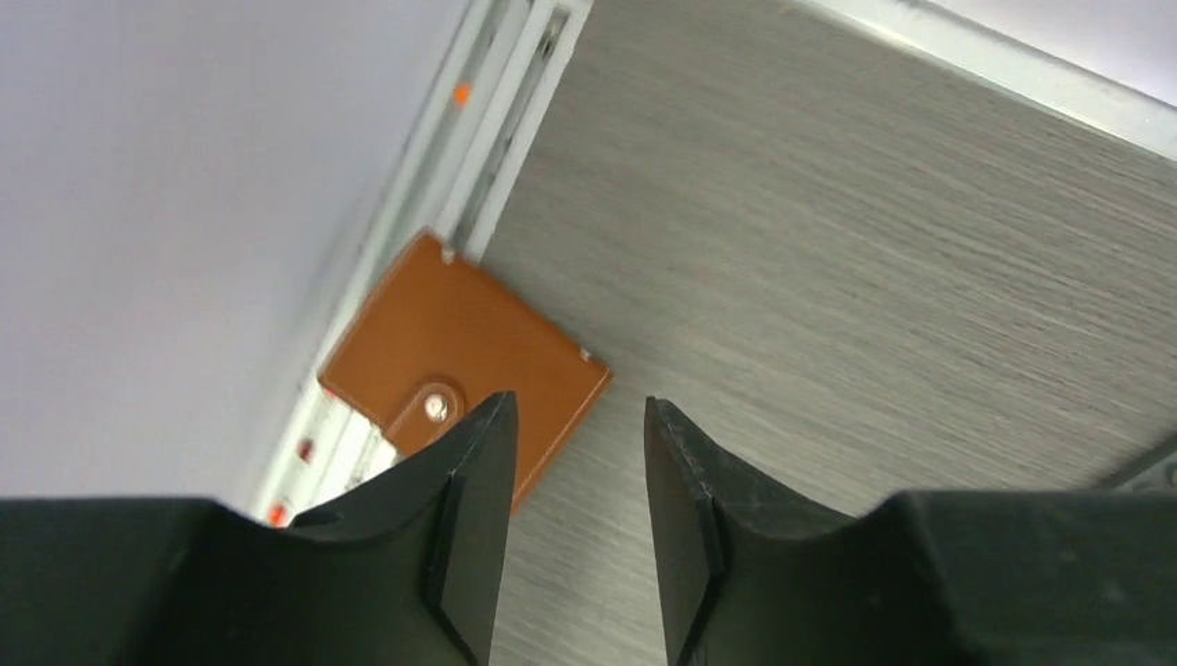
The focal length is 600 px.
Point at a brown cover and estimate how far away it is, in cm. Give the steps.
Position in the image: (447, 339)
Edge pixels: (364, 304), (559, 449)
Size in pixels = sqrt((559 - 364)^2 + (449 - 304)^2) = 243 px
True size ≈ 10.4 cm
Depth = focal length * true size / size in pixels = 600 * 10.4 / 243 = 25.7 cm
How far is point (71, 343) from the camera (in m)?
0.172
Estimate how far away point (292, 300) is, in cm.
27.5
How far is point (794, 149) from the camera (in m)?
0.259
